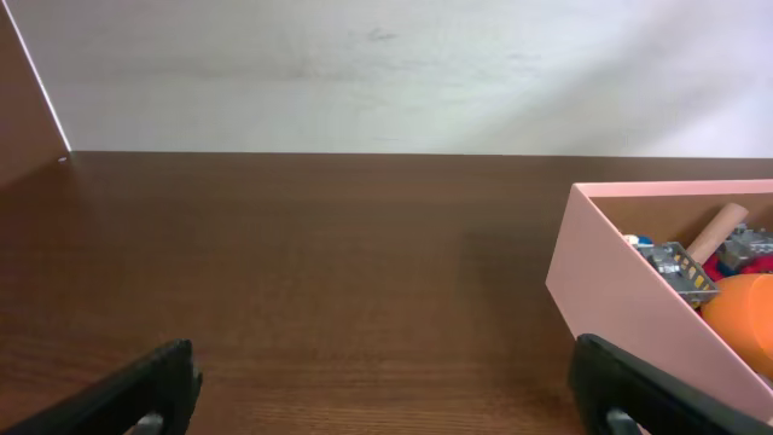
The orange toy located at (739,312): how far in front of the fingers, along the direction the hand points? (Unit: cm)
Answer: Close to 10.4 centimetres.
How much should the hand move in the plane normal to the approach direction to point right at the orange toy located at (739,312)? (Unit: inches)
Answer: Move the gripper 7.9 inches to the right and 2.8 inches down.
